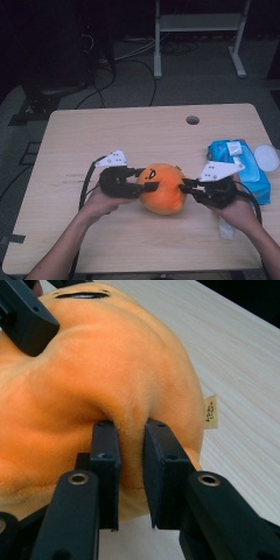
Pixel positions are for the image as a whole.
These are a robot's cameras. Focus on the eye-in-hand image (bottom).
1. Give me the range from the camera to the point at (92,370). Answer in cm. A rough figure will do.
11
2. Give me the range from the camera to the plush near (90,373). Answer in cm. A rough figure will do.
11
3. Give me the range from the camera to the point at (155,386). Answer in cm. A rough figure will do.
13
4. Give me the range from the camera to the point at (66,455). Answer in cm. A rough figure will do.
11
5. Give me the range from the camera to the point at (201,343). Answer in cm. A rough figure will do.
39
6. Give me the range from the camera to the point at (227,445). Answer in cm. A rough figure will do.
27
